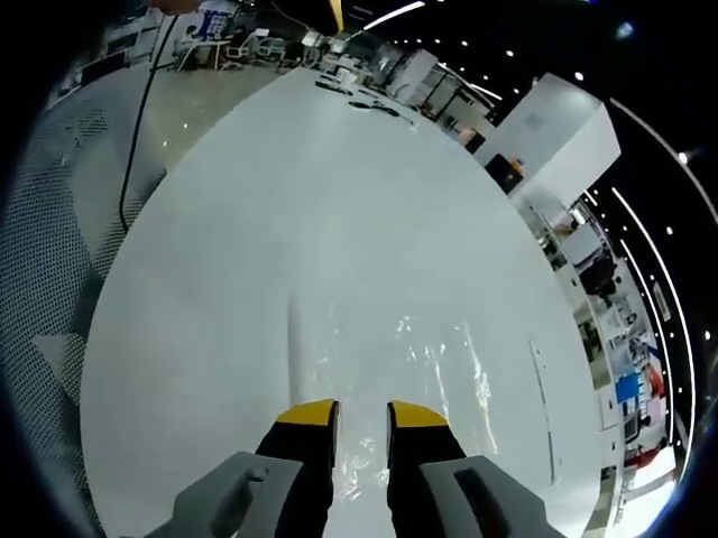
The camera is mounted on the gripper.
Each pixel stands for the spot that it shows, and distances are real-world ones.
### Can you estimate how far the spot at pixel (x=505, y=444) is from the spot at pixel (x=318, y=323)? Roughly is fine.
27 cm

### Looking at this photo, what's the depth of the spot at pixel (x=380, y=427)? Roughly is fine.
16 cm

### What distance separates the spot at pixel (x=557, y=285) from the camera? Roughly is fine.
68 cm

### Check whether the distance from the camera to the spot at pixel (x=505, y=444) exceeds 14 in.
nope

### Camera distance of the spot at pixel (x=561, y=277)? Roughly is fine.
165 cm

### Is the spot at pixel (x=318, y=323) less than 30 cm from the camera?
yep

